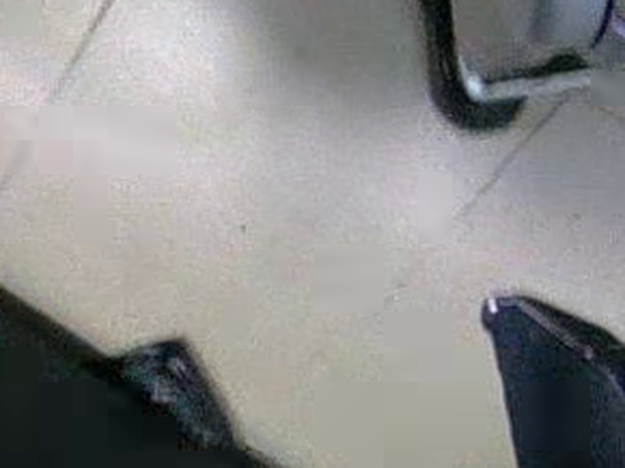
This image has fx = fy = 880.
<question>distance from camera to the spot at [42, 145]? A rough figure will do. Write numbers in words.</question>
<answer>Six hundred seventeen millimetres</answer>
<question>The spot at [248, 85] and the spot at [240, 419]: which is further from the camera?</question>
<answer>The spot at [240, 419]</answer>
<question>What depth does the camera see the spot at [85, 50] at? A rough figure will do. Write numbers in words.</question>
<answer>Five hundred ninety-one millimetres</answer>
<question>Please tell me the depth of the spot at [337, 281] as seen from the camera. A rough figure will do. Write numbers in words.</question>
<answer>Six hundred sixty-one millimetres</answer>
<question>Checking: how far is the spot at [246, 348] from my camera right now? A rough figure will do. Write numbers in words.</question>
<answer>Six hundred eighty millimetres</answer>
<question>Compute the depth of the spot at [425, 169] in camera coordinates. A rough figure will do. Write numbers in words.</question>
<answer>Six hundred twenty-five millimetres</answer>
<question>Give an estimate of the distance between the spot at [248, 85] and the spot at [240, 419]. A rough figure will do. Write numbers in words.</question>
<answer>Two hundred sixty-nine millimetres</answer>
